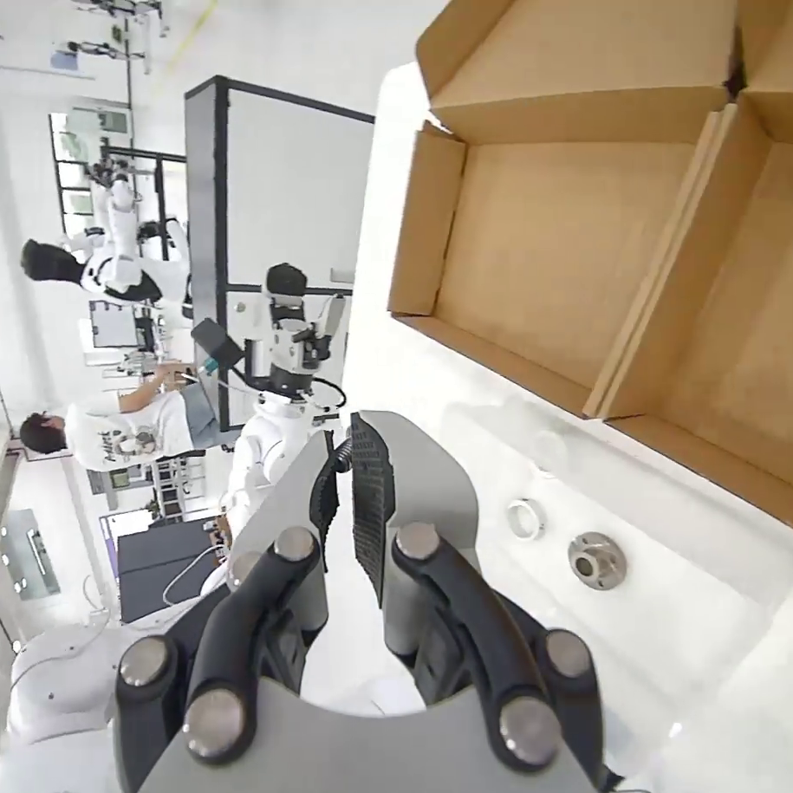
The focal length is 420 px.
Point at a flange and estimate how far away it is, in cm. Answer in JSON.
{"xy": [595, 560], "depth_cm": 38.5}
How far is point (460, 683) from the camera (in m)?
0.072
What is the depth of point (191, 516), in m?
6.069
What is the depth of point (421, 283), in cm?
53.6
